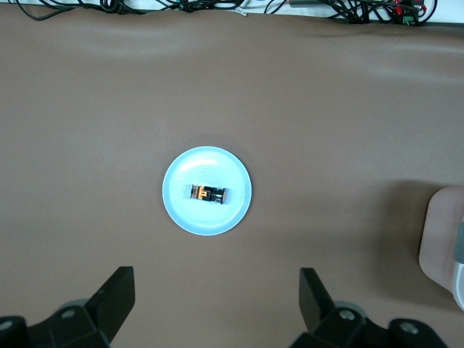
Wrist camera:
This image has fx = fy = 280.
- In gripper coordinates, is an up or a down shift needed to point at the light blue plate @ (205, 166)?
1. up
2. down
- 1
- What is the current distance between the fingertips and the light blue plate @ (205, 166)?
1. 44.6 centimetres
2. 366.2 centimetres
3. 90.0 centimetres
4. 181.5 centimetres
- 1
